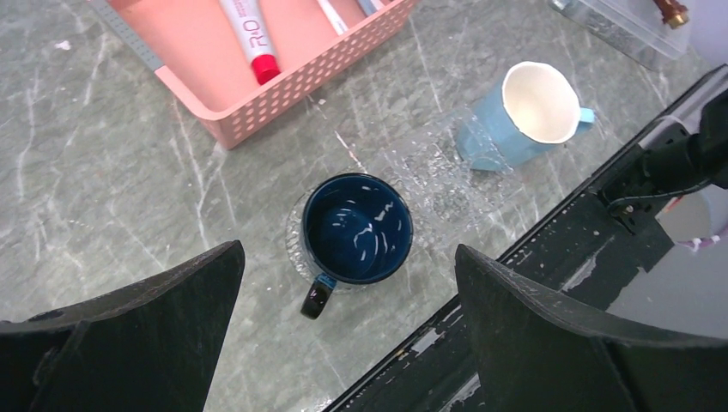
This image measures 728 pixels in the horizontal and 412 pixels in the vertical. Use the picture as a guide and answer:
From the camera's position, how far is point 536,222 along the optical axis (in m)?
0.43

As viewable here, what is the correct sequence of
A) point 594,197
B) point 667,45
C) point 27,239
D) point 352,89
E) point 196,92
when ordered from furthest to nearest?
point 667,45 → point 594,197 → point 352,89 → point 196,92 → point 27,239

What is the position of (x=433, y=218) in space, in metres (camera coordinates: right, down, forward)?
(0.076, 0.011, 0.404)

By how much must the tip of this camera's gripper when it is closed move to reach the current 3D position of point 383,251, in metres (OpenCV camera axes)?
(0.025, 0.023, 0.198)

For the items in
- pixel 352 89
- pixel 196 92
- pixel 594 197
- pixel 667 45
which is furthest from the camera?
pixel 667 45

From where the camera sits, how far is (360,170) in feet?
1.31

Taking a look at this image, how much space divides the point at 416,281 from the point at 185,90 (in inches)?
10.79

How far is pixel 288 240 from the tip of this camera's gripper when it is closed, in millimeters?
225

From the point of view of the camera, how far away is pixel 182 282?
100 mm

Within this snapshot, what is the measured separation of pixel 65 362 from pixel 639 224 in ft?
1.83

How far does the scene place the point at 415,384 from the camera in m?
0.35

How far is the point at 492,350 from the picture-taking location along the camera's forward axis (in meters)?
0.11

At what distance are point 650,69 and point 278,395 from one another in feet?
2.20

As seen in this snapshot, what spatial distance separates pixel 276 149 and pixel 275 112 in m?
0.04

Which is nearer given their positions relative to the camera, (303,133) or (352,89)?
(303,133)

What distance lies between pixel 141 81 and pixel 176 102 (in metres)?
0.04

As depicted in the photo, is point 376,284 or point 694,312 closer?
point 376,284

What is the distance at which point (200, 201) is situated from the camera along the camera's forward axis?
0.35m

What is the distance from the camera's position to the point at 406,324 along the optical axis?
1.208 ft

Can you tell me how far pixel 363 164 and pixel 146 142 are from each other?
21.7 cm

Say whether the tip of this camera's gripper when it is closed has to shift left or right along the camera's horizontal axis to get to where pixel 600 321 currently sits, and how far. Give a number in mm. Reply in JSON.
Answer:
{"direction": "right", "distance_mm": 54}

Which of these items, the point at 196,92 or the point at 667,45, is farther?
the point at 667,45

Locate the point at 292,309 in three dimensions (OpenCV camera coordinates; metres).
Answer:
(-0.066, 0.095, 0.347)

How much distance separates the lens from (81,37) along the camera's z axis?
37.1 cm

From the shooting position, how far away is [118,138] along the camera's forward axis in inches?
13.88

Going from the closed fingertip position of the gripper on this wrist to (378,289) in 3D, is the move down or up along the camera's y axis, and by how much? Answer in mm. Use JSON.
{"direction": "down", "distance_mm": 64}

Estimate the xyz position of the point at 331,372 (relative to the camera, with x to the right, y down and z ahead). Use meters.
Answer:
(-0.029, 0.151, 0.341)
